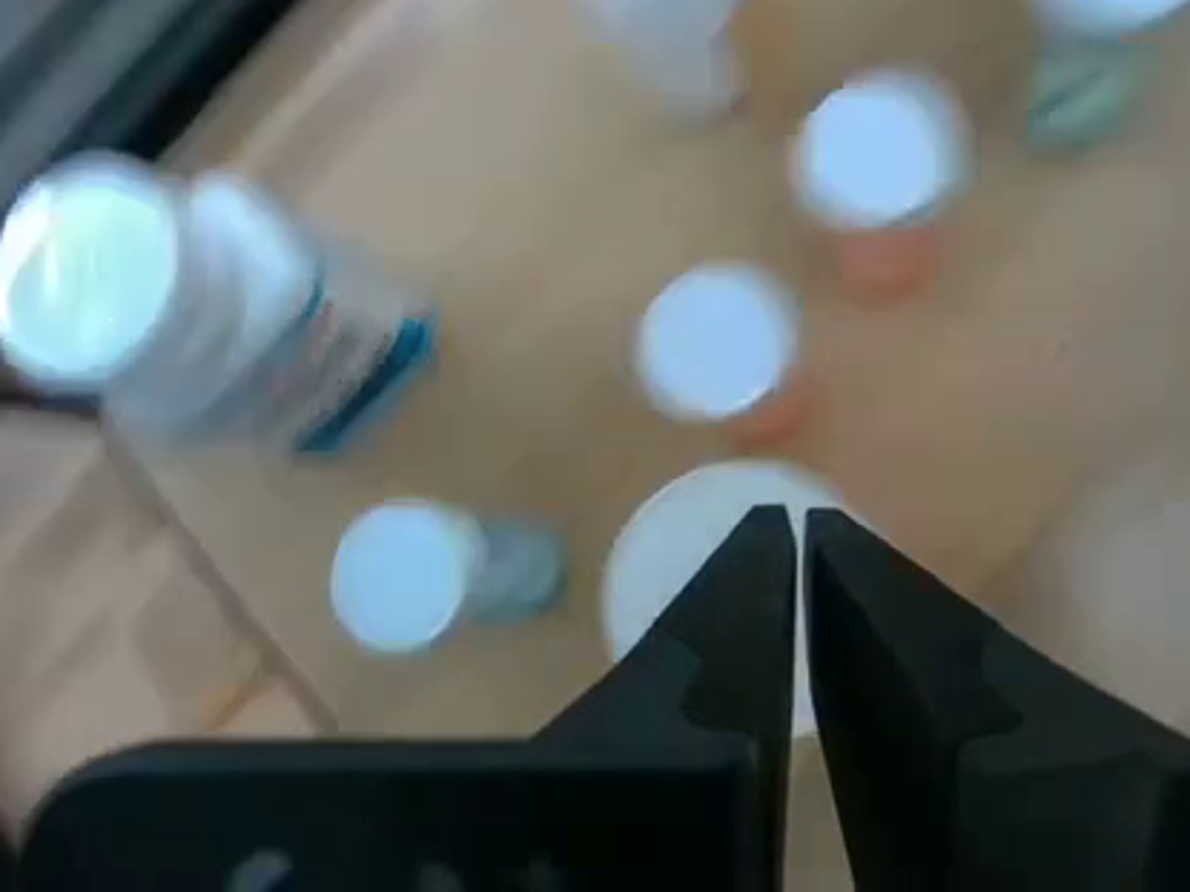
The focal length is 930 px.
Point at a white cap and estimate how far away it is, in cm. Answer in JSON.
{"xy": [715, 342], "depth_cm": 16.8}
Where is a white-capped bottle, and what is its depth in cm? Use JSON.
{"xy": [179, 305], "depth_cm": 16.1}
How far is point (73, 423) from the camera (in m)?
0.32
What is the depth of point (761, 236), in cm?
23.1
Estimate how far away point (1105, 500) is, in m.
0.25
